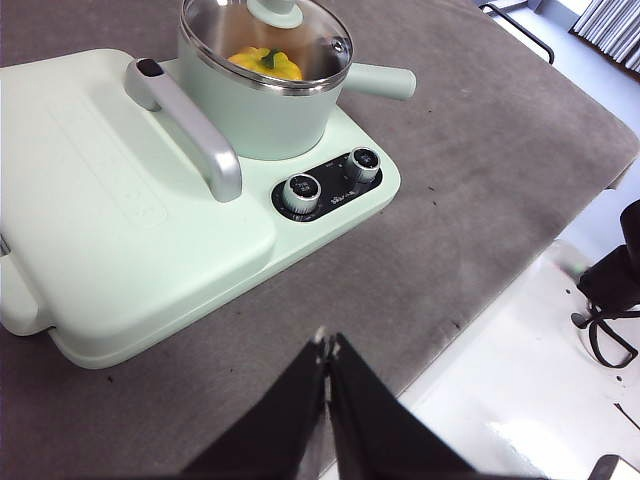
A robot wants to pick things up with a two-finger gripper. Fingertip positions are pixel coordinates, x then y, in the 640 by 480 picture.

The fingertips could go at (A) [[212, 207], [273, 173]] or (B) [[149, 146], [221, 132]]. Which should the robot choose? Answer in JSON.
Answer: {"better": "B", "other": "off_balance"}

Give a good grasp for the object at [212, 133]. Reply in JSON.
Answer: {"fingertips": [[165, 168], [236, 148]]}

